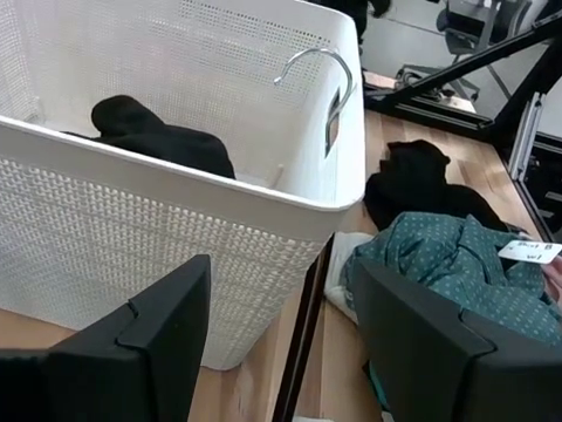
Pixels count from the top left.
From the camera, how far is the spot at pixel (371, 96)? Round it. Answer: 106 cm
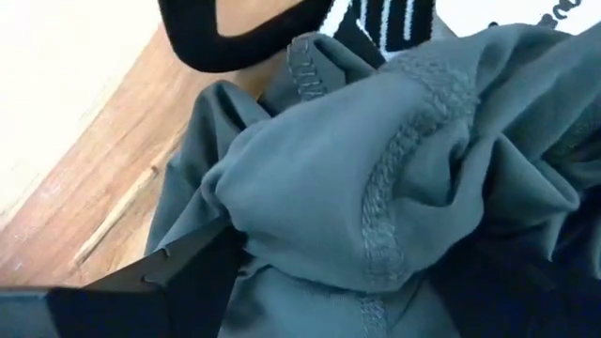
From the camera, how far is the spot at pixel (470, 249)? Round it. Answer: 8 cm
